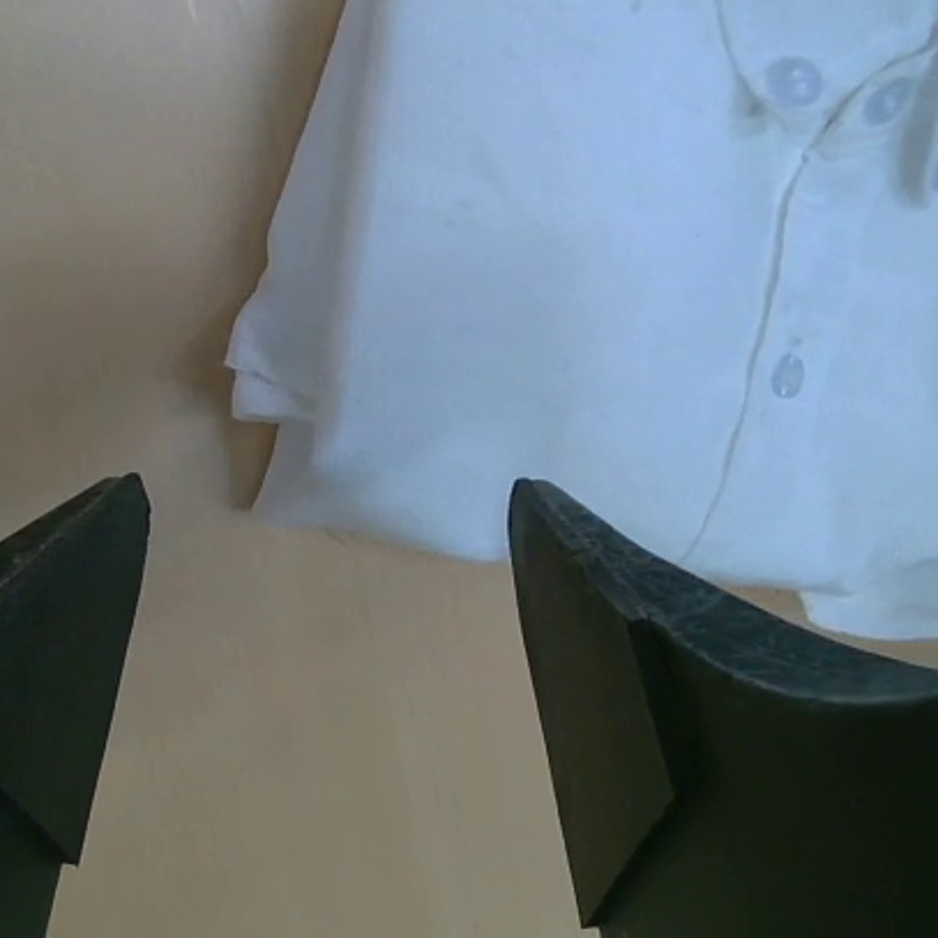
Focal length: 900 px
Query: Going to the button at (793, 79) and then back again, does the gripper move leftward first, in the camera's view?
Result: No
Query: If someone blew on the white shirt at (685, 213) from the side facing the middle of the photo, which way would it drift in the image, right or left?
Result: Right
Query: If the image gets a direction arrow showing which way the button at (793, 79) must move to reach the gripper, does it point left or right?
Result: Left
